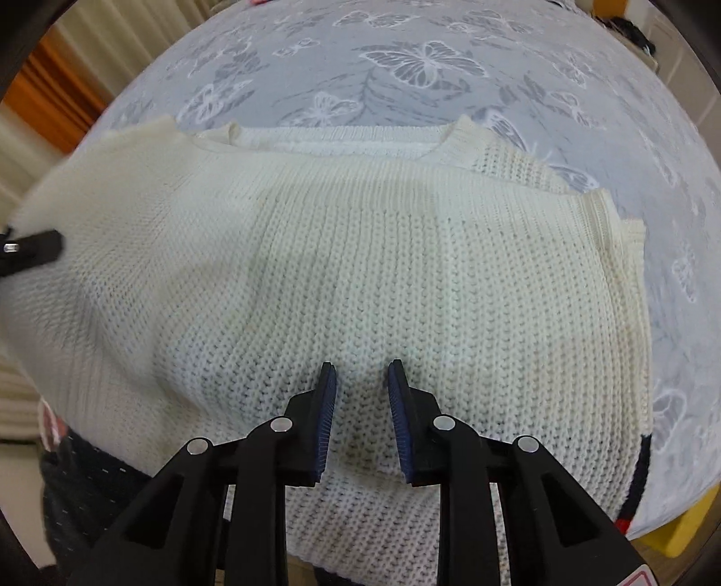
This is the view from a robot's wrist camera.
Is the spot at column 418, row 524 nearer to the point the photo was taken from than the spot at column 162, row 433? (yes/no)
Yes
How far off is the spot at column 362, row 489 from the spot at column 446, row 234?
About 125 millimetres
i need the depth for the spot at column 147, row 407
About 119 millimetres
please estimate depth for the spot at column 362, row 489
About 99 millimetres
